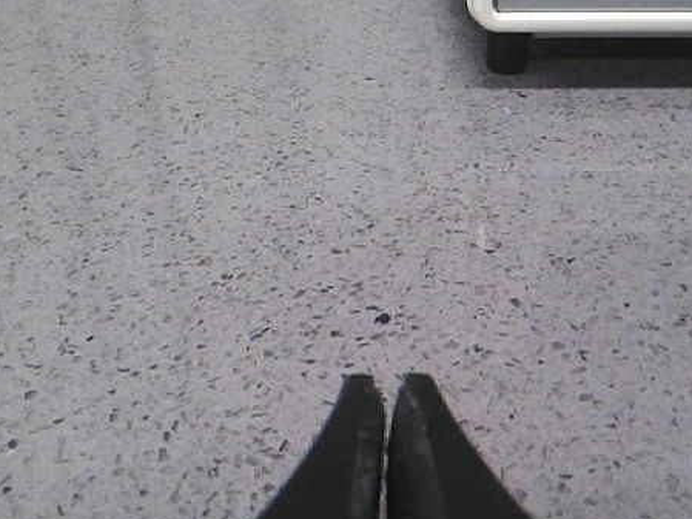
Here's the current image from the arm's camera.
### Let me know the depth of the surface at column 37, row 197.
10 inches

### what is distance of the surface at column 293, row 316 to the camera
8 inches

### Estimate the real-world distance between the surface at column 293, row 316 and the surface at column 386, row 50.
7 inches

### Camera-to-surface at column 13, row 362 range?
8 inches

